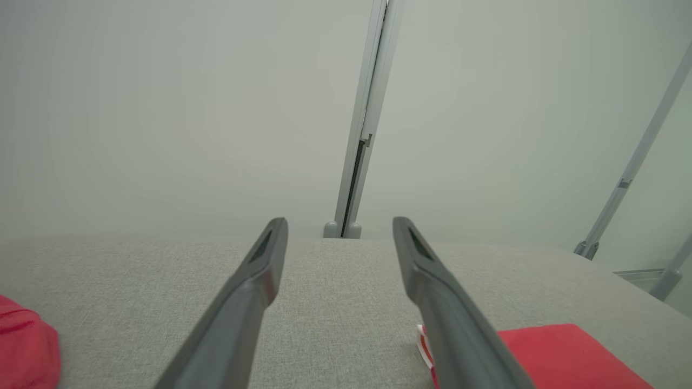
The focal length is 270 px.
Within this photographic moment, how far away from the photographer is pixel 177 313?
24.7cm

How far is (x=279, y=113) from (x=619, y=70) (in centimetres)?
101.5

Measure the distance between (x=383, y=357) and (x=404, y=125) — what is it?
0.595 m

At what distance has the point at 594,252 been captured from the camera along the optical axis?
1.058 metres

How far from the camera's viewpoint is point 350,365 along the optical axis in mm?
226

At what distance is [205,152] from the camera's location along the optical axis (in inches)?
24.47

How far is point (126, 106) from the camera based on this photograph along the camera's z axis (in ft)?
1.785

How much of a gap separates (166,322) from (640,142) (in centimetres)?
140.9

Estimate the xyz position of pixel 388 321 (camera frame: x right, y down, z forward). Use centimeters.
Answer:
(4.4, 12.3, 28.0)

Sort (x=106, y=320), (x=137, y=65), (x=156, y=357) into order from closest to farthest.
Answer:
(x=156, y=357) < (x=106, y=320) < (x=137, y=65)

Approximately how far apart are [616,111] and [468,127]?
54.1cm

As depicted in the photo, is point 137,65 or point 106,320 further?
point 137,65

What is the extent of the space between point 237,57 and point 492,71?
2.071 ft

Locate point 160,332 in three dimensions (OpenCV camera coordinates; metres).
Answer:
(-0.162, 0.111, 0.225)

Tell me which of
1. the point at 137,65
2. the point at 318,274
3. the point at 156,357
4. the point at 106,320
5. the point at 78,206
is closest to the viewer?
the point at 156,357

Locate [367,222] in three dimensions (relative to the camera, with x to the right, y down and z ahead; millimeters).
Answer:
(61, 52, 807)

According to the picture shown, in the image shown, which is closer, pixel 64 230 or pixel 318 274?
pixel 318 274

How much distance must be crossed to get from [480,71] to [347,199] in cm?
48.7

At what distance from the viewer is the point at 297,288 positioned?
0.306 metres

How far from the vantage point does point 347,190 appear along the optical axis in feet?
2.470

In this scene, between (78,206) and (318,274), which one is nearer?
(318,274)

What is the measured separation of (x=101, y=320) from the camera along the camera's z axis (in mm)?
226

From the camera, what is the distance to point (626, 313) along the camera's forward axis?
14.96 inches
